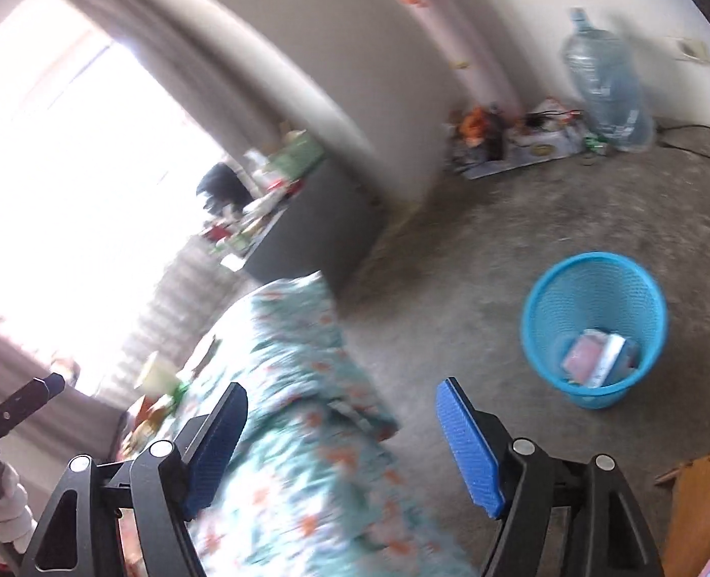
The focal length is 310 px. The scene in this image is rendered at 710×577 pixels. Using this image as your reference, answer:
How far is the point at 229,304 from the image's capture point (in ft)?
7.414

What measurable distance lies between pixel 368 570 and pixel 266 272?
1.071 m

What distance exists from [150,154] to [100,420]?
2000 millimetres

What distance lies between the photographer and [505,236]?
88.6 centimetres

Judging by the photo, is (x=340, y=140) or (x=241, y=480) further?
(x=340, y=140)

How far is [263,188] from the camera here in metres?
1.335

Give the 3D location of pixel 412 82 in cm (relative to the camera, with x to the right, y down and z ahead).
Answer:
(27.1, -93.7, 117.8)

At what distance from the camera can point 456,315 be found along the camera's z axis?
2.778ft

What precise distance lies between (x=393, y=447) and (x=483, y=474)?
74.5 cm

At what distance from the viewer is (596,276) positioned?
442 millimetres

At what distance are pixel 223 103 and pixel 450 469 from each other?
5.183 feet

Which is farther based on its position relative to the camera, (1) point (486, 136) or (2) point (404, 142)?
(2) point (404, 142)

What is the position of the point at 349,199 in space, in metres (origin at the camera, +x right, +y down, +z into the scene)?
(-0.021, -0.377, 1.282)

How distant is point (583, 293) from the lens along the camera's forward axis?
47.8 cm

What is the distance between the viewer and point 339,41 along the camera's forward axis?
971 mm

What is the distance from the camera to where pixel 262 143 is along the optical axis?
1.197 m

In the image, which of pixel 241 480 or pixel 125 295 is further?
pixel 125 295

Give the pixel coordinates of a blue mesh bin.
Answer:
[594,327]
